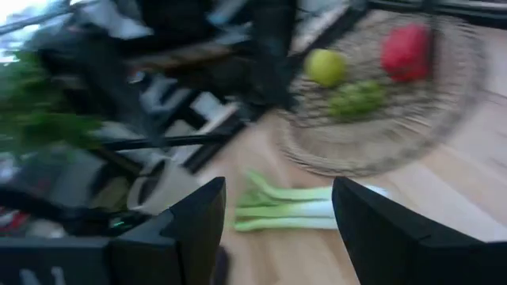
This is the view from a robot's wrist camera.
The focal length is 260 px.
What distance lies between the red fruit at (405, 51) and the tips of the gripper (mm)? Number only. 387
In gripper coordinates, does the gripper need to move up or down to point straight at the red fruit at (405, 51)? up
